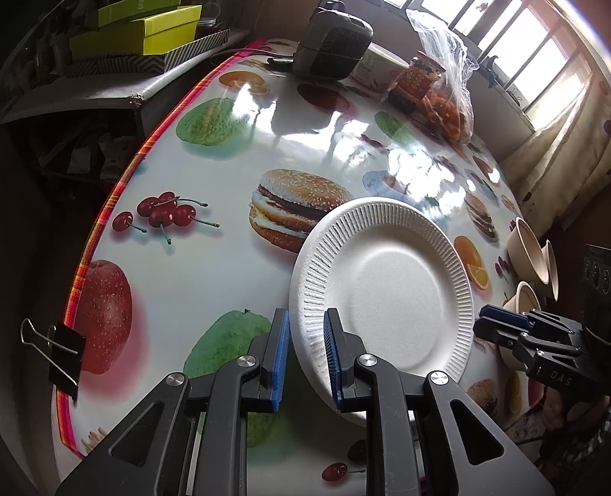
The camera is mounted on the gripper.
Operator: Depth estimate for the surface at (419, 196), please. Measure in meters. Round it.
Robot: roughly 0.25 meters
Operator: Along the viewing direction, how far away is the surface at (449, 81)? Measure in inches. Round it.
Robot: roughly 13 inches
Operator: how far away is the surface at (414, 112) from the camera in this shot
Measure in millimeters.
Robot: roughly 391 millimeters
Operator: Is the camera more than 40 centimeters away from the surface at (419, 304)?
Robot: no
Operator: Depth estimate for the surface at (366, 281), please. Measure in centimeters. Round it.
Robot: roughly 16 centimeters
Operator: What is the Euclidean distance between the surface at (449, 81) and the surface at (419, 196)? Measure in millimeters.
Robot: roughly 359 millimeters
